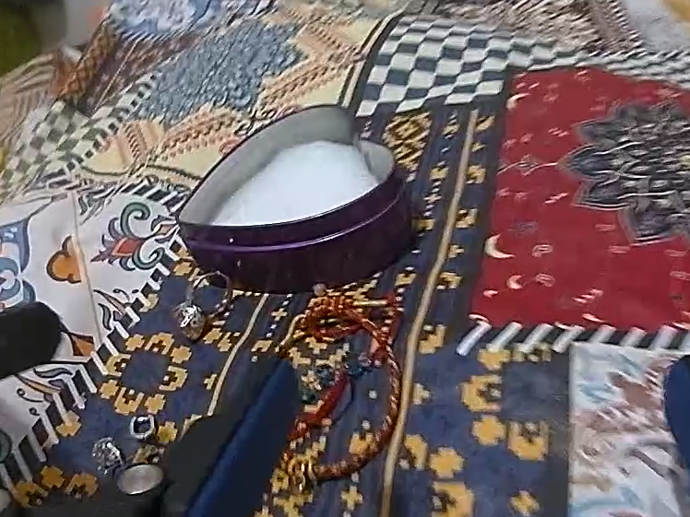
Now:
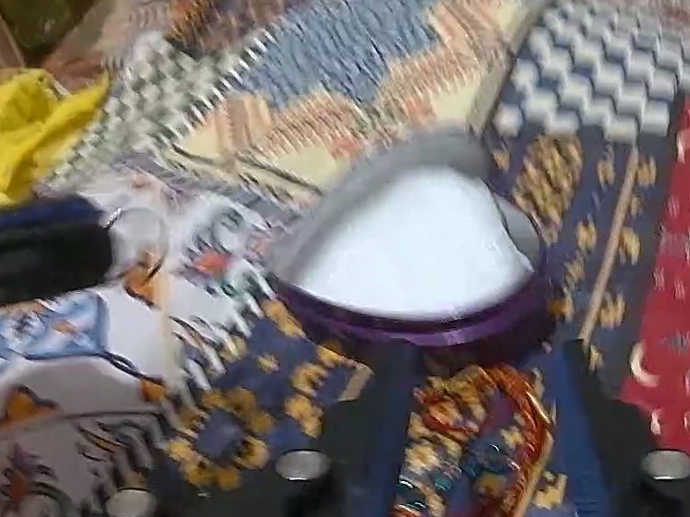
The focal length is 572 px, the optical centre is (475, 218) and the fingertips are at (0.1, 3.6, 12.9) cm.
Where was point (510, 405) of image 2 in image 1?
[385, 307]
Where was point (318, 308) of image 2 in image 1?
[224, 237]
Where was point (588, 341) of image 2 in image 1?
[449, 239]
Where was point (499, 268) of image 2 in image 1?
[366, 185]
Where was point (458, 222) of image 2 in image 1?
[330, 169]
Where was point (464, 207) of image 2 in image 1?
[335, 158]
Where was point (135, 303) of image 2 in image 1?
[59, 284]
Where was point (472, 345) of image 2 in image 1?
[350, 236]
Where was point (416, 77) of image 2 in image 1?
[286, 87]
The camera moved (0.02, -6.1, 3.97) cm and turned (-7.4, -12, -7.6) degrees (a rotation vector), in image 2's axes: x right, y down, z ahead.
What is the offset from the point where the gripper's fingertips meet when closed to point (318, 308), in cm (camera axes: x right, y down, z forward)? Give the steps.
In image 1: (224, 237)
Lens distortion: large, but it mostly cancels out here
Corrected for the turn = (224, 237) rotated by (7.4, 12, 7.6) degrees = (360, 140)
Shift in y = 140 - 308 = -168 px
Pixels from centre = 140 - 218 = -78 px
Depth = (focal length * move down - pixels from centre * move ahead) / shift = (572 * (-6.1) - (-78) * 3.97) / (-168) = (-3489.2 - (-309.66)) / (-168) = -3179.54 / (-168) = 18.9 cm
Right of the camera ≈ -5.4 cm
Down from the camera ≈ 3.1 cm
From the fingertips = (right, down, depth) - fingertips = (-5.4, 3.1, 18.9) - (0.1, 3.6, 12.9) = (-5.5, -0.5, 6.0) cm
Would closing now pinch that exact spot? no
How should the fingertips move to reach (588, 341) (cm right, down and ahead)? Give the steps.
In image 1: (449, 239)
Lens distortion: small
Corrected for the turn = (449, 239) rotated by (7.4, 12, 7.6) degrees = (572, 169)
Shift in y = 169 - 341 = -172 px
Pixels from centre = 169 - 218 = -49 px
Depth = (focal length * move down - pixels from centre * move ahead) / shift = (572 * (-6.1) - (-49) * 3.97) / (-172) = (-3489.2 - (-194.53)) / (-172) = -3294.67 / (-172) = 19.2 cm
Right of the camera ≈ 3.9 cm
Down from the camera ≈ 4.3 cm
From the fingertips = (right, down, depth) - fingertips = (3.9, 4.3, 19.2) - (0.1, 3.6, 12.9) = (3.8, 0.7, 6.3) cm
Would closing now pinch that exact spot? no
